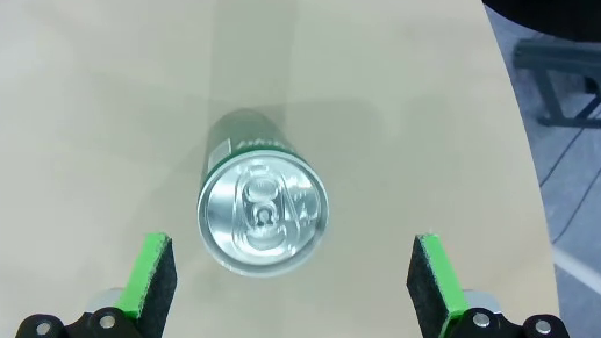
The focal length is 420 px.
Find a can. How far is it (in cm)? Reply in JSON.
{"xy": [262, 198], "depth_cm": 15.7}
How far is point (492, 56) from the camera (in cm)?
30.3
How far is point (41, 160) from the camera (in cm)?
26.0
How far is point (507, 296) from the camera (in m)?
0.352
